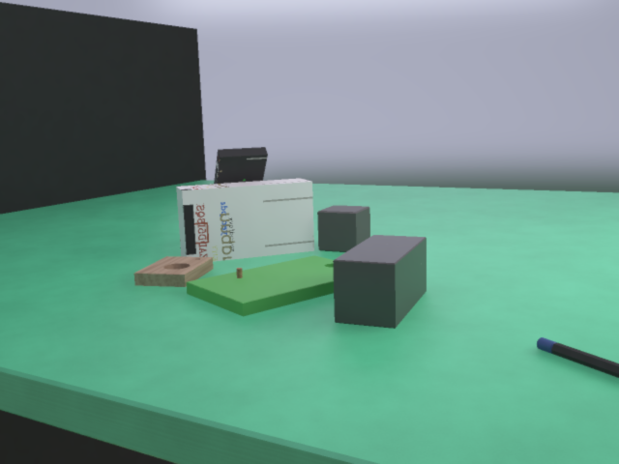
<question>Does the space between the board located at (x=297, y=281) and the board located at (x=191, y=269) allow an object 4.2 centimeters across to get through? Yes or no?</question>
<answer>No.</answer>
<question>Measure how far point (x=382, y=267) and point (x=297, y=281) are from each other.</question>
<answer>11.7 centimeters.</answer>
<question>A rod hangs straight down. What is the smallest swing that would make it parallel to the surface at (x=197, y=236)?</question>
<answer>0°.</answer>
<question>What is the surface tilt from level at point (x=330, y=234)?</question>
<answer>90°.</answer>
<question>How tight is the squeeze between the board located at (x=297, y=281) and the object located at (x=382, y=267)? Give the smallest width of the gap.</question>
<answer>1.3 centimeters.</answer>
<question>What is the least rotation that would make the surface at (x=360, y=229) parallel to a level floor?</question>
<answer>90°.</answer>
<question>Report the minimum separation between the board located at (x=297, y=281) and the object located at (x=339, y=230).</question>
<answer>6.5 centimeters.</answer>
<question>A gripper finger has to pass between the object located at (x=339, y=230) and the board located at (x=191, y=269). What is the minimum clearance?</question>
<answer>12.6 centimeters.</answer>
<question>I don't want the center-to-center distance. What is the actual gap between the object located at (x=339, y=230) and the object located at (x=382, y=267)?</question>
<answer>14.0 centimeters.</answer>
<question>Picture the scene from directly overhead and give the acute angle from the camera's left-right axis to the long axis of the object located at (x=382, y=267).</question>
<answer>68°.</answer>
